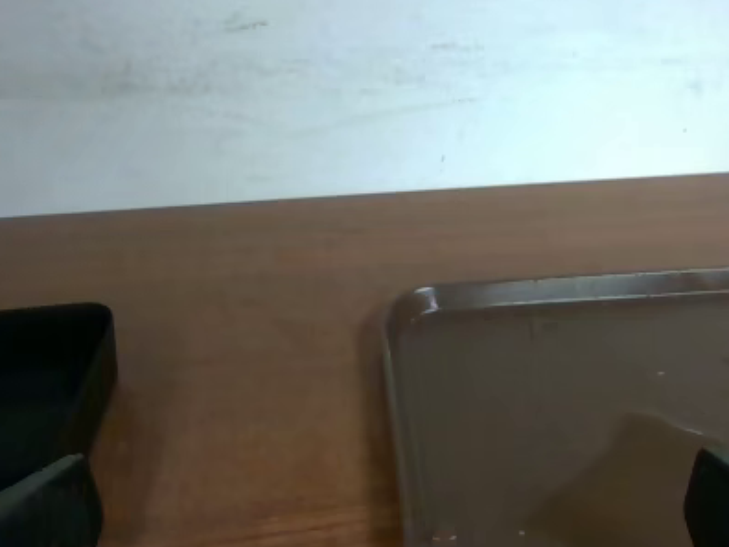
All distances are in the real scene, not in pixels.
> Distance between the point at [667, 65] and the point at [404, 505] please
Estimated: 52.2 centimetres.
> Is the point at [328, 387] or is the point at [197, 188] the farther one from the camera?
I think the point at [197, 188].
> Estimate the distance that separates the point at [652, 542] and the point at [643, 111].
Somewhere around 47.4 centimetres.
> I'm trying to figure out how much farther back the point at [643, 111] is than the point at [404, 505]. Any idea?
I'd say 32.0 centimetres.
